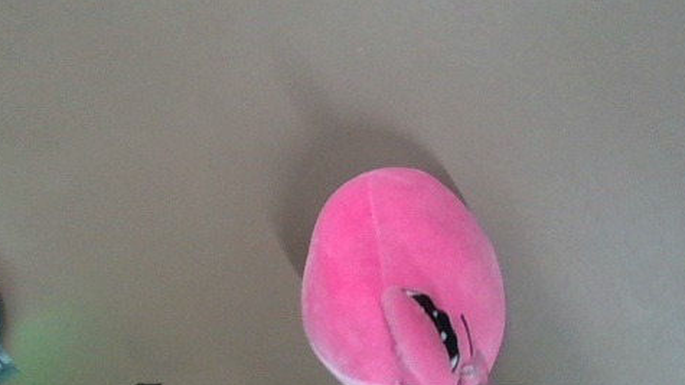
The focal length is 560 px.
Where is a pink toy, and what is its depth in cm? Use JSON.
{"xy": [404, 293], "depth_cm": 29.6}
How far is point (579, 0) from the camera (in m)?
0.385
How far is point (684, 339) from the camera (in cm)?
44.5
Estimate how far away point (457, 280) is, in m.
0.343
